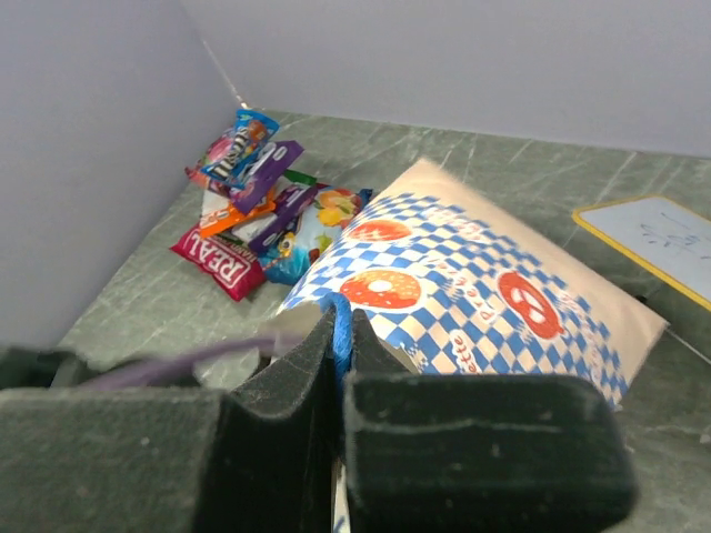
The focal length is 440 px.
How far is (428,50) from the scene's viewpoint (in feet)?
2.213

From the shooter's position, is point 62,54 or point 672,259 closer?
point 672,259

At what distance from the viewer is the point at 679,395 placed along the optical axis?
0.456 m

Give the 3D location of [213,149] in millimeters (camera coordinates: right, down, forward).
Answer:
(-223, -170, 647)

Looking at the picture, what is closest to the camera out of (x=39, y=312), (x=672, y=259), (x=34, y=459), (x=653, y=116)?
(x=34, y=459)

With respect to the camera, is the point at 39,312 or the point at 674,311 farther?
the point at 39,312

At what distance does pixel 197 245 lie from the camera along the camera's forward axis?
28.09 inches

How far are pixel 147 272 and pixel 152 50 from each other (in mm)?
416

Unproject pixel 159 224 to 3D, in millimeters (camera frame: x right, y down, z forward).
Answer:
(-404, -76, 859)

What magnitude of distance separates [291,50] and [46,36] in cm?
38.5

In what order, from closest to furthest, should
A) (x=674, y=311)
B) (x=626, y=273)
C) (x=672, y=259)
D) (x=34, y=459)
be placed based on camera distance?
(x=34, y=459), (x=672, y=259), (x=674, y=311), (x=626, y=273)

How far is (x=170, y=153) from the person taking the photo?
89.0cm

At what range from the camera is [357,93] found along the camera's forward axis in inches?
32.44

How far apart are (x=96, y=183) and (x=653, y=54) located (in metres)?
0.881

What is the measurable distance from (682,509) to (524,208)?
39.6 centimetres

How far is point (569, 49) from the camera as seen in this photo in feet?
1.883

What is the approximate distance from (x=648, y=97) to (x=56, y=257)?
953mm

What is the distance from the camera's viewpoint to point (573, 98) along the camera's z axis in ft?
2.065

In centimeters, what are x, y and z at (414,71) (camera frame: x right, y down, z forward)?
(8.5, -31.8, 72.0)

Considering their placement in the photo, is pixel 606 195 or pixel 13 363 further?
pixel 606 195

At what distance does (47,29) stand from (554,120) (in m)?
0.794

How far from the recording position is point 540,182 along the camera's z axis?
0.658 m

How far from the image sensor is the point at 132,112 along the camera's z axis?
0.805 meters
